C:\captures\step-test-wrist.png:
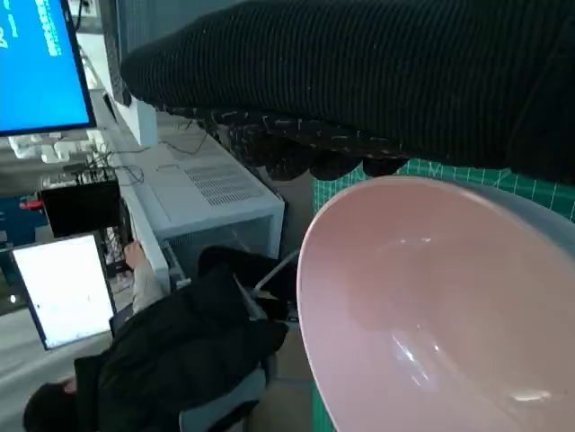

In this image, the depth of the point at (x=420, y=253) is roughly 15 centimeters.
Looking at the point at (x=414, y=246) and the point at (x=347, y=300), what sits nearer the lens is the point at (x=414, y=246).
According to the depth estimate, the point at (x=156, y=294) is 121 centimeters from the camera.
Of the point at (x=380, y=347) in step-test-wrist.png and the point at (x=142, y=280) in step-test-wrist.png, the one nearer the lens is the point at (x=380, y=347) in step-test-wrist.png.
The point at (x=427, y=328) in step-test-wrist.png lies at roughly 16 centimeters from the camera.
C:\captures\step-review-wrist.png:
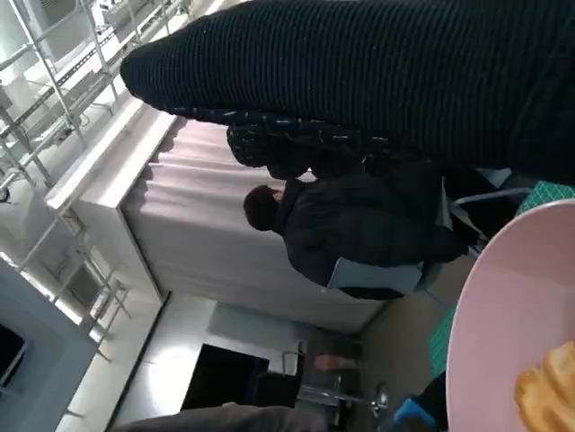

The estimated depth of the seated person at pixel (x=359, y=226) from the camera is 113 centimeters.
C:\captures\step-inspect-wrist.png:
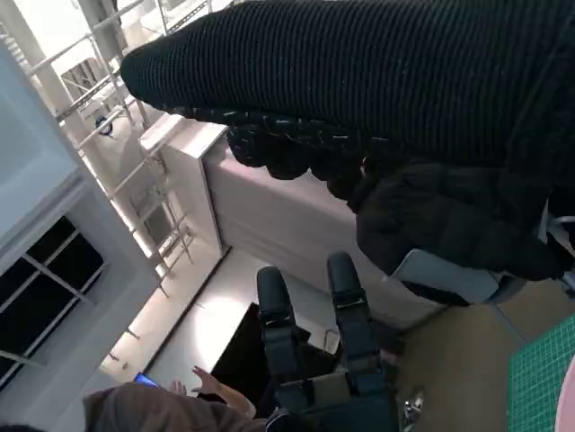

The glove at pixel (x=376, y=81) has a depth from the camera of 5 centimeters.
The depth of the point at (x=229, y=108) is 7 centimeters.
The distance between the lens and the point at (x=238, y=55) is 6 centimeters.
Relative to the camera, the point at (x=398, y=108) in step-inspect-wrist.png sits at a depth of 5 centimeters.
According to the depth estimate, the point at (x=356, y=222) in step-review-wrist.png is 113 centimeters from the camera.
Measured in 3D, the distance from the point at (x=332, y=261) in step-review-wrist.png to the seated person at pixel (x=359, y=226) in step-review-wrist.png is 14 centimeters.
